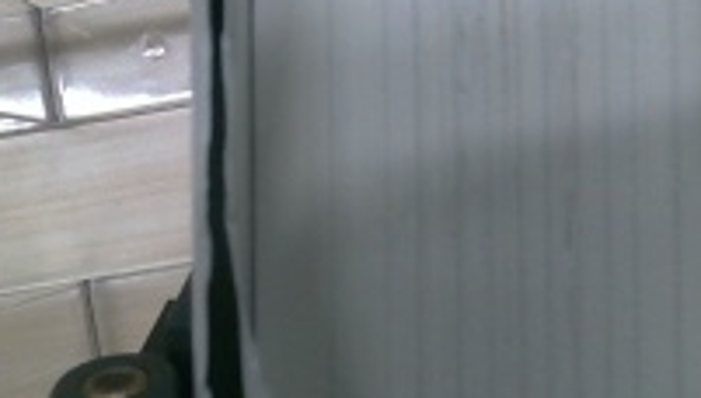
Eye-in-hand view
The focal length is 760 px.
In this image, the depth of pixel (8, 312) is roughly 26.7 cm.
The distance from the camera to pixel (85, 354) comes out to 26.7 cm.
The image puts pixel (109, 329) at a depth of 26.7 cm.
